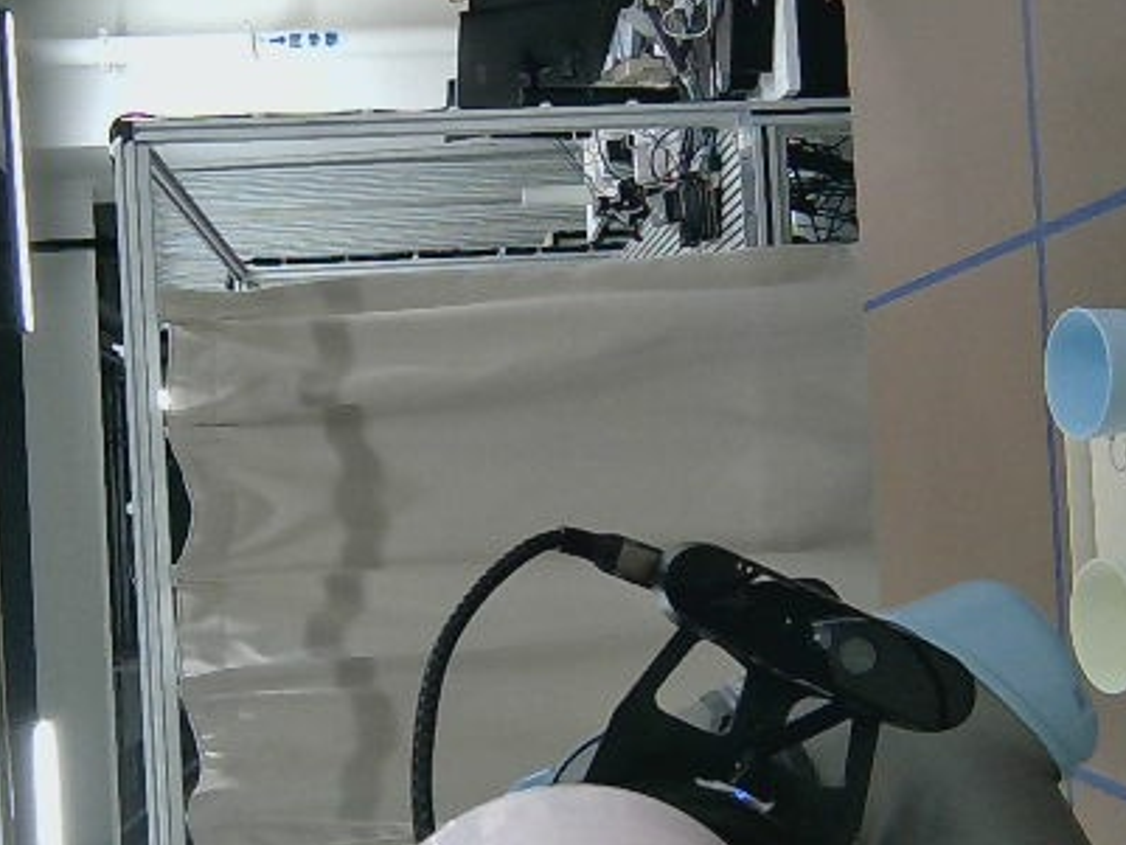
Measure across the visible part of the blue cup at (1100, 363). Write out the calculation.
Real size ≈ 7.1 cm
Edges: (1090, 309), (1114, 430)
Apparent size = √((1114 − 1090)² + (430 − 309)²) = 123 px
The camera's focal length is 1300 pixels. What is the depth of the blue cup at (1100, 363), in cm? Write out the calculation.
Depth = focal length × real size / apparent size = 1300 × 7.1 / 123 = 75.0 cm
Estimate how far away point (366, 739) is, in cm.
191.3
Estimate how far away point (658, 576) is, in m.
0.40
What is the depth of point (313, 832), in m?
1.92
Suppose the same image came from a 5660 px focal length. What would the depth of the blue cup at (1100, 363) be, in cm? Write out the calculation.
Depth = focal length × real size / apparent size = 5660 × 7.1 / 123 = 326.7 cm
